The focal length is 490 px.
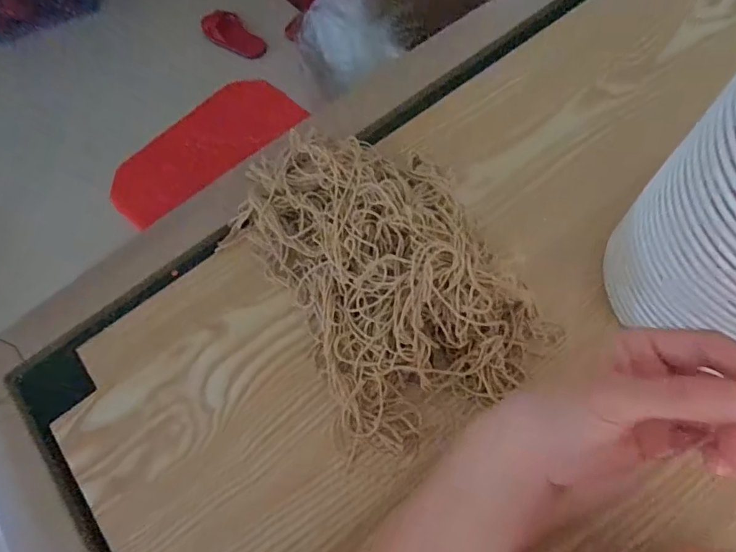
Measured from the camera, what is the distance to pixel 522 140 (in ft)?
1.474

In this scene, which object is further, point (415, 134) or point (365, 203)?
point (415, 134)

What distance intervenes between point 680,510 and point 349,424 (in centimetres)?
22.9

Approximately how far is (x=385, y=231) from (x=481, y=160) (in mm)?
141

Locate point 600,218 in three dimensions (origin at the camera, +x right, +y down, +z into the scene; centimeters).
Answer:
(19.7, -4.9, 40.8)

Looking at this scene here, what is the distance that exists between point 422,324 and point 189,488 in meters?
0.204

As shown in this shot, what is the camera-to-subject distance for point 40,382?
382mm

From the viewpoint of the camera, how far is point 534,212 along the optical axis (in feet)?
1.371

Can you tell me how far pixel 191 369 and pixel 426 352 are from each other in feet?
0.600

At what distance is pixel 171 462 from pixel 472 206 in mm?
309

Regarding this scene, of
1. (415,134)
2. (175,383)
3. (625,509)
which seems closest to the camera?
(625,509)

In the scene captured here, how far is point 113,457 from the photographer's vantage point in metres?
0.363

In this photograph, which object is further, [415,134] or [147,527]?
[415,134]

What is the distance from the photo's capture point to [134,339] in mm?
397

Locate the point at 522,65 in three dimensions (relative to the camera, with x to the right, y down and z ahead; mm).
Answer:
(150, -205, 476)

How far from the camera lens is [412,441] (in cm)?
34.2

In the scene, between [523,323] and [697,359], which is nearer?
[697,359]

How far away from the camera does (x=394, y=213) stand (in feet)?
1.136

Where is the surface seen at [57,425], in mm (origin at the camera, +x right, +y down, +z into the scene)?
(-233, 112, 375)

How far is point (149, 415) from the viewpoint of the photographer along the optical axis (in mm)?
372

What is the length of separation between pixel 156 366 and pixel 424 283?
0.220 metres

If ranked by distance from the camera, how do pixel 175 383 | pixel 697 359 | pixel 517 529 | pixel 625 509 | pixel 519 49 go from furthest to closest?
1. pixel 519 49
2. pixel 175 383
3. pixel 625 509
4. pixel 517 529
5. pixel 697 359

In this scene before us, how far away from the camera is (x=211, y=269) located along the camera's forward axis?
0.412 meters
